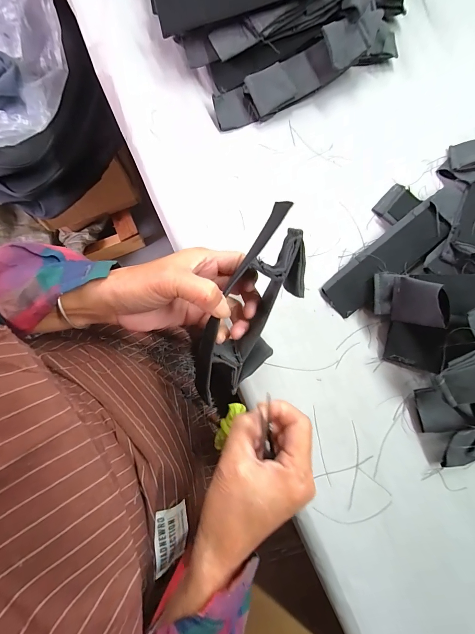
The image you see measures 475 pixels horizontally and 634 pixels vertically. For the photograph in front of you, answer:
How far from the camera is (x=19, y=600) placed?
0.438 ft

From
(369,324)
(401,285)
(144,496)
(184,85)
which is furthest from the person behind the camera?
(184,85)

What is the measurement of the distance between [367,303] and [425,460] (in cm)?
17.1

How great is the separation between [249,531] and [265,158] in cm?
38.0

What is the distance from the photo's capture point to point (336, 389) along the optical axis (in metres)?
0.31

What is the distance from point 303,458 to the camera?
0.21 meters

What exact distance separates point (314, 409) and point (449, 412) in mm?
135

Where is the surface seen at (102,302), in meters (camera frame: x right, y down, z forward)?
(-0.106, -0.012, 0.229)

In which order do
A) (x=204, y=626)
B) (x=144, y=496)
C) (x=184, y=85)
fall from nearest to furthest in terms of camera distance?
(x=204, y=626) → (x=144, y=496) → (x=184, y=85)

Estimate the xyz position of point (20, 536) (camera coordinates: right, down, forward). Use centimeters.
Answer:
(-10.5, 10.6, 14.1)

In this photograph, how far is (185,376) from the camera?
0.38 metres

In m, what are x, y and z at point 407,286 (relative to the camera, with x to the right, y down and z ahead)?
(0.167, -0.030, 0.287)

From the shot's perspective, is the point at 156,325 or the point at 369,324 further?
the point at 369,324

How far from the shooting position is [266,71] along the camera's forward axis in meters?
0.35

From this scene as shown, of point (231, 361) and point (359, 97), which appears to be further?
point (359, 97)

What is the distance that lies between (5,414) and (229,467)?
137 mm

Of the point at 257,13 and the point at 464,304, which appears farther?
the point at 257,13

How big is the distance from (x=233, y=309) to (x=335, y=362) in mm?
132

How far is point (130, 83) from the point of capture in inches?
15.24

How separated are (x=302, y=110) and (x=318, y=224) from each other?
0.527ft

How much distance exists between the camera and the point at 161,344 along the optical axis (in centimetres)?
37.0

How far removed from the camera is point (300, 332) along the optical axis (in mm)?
325

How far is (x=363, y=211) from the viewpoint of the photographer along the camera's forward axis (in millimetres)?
355
